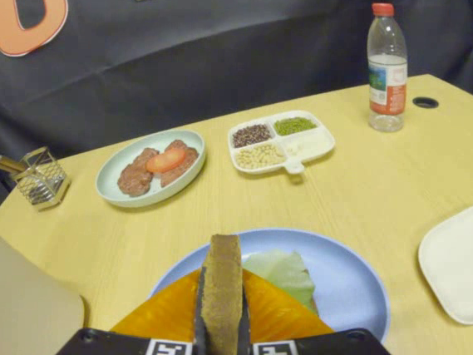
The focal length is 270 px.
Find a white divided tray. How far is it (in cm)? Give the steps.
Location: (303, 145)
Opposite edges: (229, 155), (330, 134)
Size in pixels = √((330 - 229)² + (155 - 134)²) = 103 px
Actual size ≈ 16.7 cm
Distance from the camera = focal length · actual size / size in pixels = 270 · 16.7 / 103 = 43.8 cm
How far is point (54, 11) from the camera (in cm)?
50.5
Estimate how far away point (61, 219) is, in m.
0.39
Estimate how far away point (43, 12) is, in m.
0.50
